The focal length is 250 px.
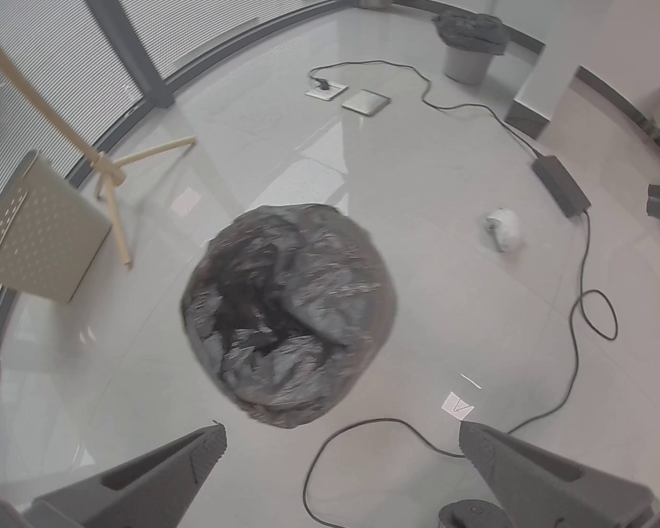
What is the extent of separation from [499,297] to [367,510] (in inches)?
20.96

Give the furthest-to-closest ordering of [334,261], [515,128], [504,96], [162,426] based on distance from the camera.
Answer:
1. [504,96]
2. [515,128]
3. [162,426]
4. [334,261]

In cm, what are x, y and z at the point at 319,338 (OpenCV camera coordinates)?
(-1.1, 7.8, 25.7)

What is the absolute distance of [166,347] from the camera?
1.677ft

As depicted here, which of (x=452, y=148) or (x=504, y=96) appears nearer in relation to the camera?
(x=452, y=148)

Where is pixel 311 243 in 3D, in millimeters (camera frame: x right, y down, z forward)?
(-21, -23, 278)

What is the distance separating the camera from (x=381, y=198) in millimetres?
611

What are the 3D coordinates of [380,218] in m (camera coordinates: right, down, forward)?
(0.118, -0.109, 0.588)

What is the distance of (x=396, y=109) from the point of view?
76.2cm

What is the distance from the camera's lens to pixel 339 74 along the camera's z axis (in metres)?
0.89

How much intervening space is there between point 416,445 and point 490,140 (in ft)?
2.92

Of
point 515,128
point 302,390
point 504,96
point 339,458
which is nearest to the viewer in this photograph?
point 302,390

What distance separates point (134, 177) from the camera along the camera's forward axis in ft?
2.54

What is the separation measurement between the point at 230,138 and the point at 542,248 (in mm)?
981

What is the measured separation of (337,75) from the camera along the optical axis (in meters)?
0.88

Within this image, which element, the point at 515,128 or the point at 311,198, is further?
the point at 515,128

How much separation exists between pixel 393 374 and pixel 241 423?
1.079 feet

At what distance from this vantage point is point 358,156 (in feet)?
2.22

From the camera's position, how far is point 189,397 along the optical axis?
18.10 inches

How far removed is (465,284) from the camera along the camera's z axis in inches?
19.78

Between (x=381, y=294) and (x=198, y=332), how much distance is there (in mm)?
212

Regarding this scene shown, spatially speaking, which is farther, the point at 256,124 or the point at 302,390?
the point at 256,124

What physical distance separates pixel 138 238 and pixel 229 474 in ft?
2.25
